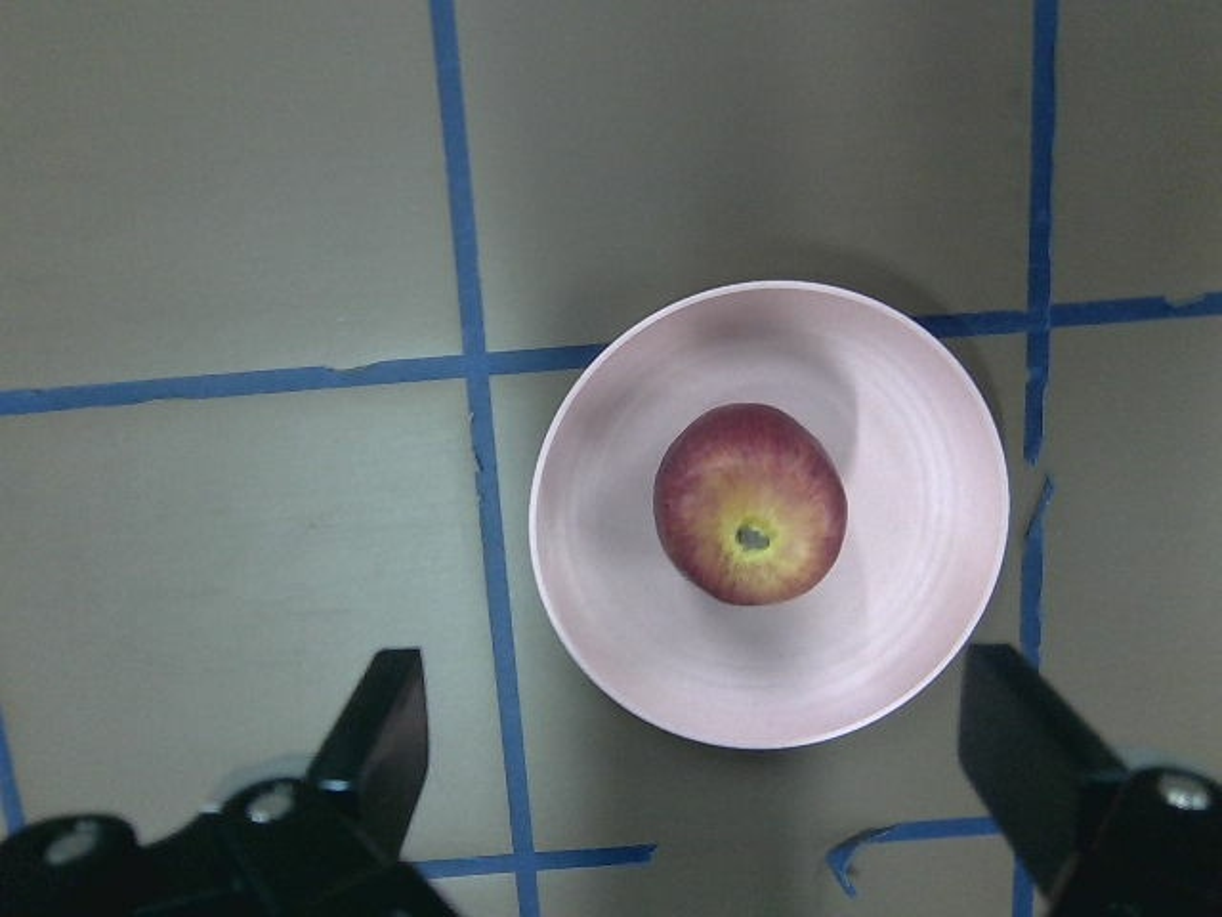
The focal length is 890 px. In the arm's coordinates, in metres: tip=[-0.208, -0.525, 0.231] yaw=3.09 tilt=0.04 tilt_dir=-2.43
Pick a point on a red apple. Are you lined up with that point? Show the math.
Red apple: at (749, 491)
Spot straight below the gripper: (651, 450)
Gap right in the image ≈ 0.033 m
Gap up in the image ≈ -0.004 m
Image right, in the arm's axes = (cos(yaw), sin(yaw)) = (cos(3.09), sin(3.09)) = (-0.999, 0.052)
Image up, in the arm's axes = (-sin(yaw), cos(yaw)) = (-0.052, -0.999)
Move = gap right × image right + gap up × image up = 0.033 × (-0.999, 0.052) + (-0.004) × (-0.052, -0.999) = (-0.033, 0.006) m
Goal = tip + move = (-0.208, -0.525) + (-0.033, 0.006) = (-0.241, -0.519) m
Distance to move = √((-0.033)² + 0.006²) = 0.034 m
Lined up (within 0.02 m)? 0.034 ≥ 0.02, so no
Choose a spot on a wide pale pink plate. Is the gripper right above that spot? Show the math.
Wide pale pink plate: at (804, 669)
Spot straight below the gripper: (651, 450)
Gap right in the image ≈ 0.068 m
Gap up in the image ≈ -0.101 m
Image right, in the arm's axes = (cos(yaw), sin(yaw)) = (cos(3.09), sin(3.09)) = (-0.999, 0.052)
Image up, in the arm's axes = (-sin(yaw), cos(yaw)) = (-0.052, -0.999)
Move = gap right × image right + gap up × image up = 0.068 × (-0.999, 0.052) + (-0.101) × (-0.052, -0.999) = (-0.063, 0.104) m
Goal = tip + move = (-0.208, -0.525) + (-0.063, 0.104) = (-0.271, -0.421) m
Distance to move = √((-0.063)² + 0.104²) = 0.122 m
Lined up (within 0.02 m)? 0.122 ≥ 0.02, so no
